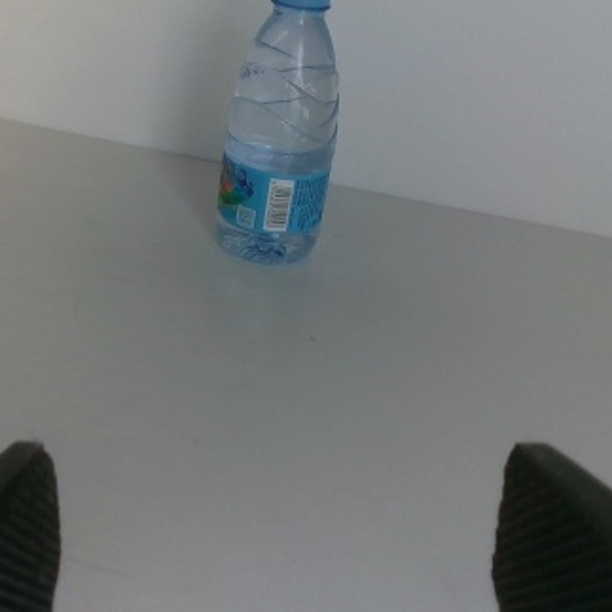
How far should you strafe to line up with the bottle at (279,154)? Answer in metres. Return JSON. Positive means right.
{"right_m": 0.017}

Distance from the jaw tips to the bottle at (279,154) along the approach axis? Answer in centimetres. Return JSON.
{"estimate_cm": 38.0}

